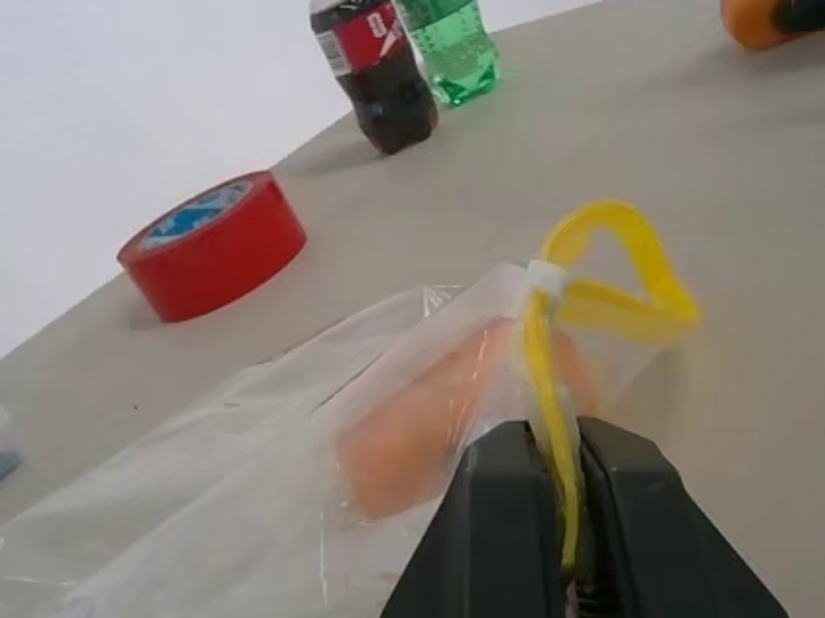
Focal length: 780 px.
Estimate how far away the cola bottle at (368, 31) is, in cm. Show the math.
True span ≈ 5.8 cm
Edge pixels: (323, 54), (398, 18)
Span in the image = √((398 − 323)² + (54 − 18)²) = 83 px
Distance from the camera = focal length × true span ÷ span in the image = 780 × 5.8 ÷ 83 = 54.5 cm
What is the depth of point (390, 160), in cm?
58.1
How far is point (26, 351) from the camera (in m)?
0.569
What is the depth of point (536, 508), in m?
0.073
